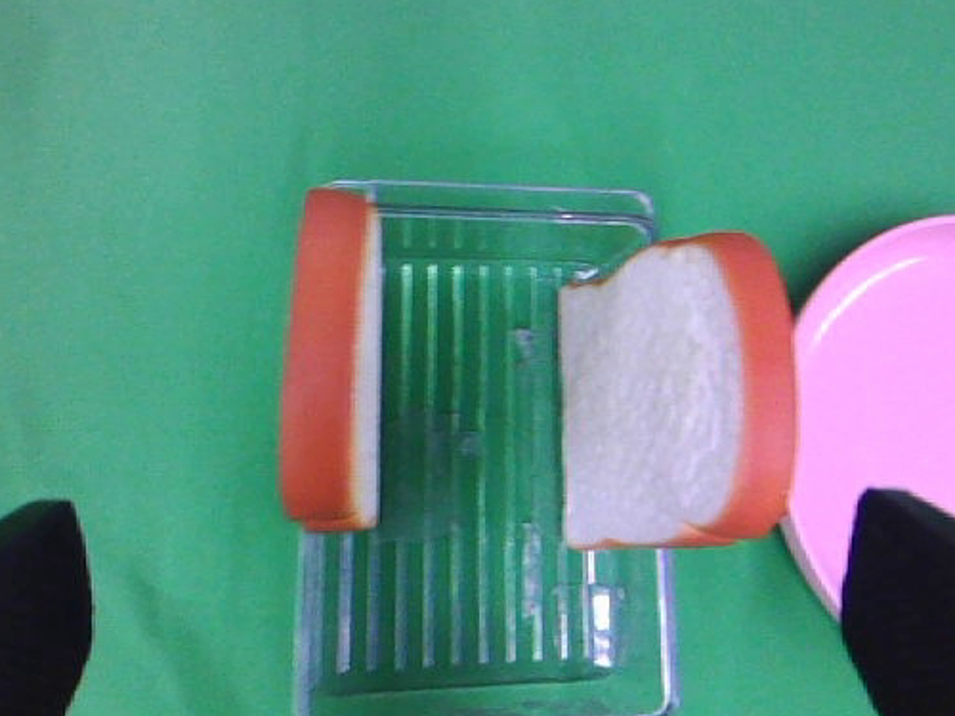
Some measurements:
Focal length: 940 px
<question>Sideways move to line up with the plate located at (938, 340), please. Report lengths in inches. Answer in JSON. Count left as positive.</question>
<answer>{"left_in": -8.6}</answer>
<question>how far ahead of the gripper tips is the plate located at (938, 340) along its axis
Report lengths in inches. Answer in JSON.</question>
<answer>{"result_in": 11.6}</answer>
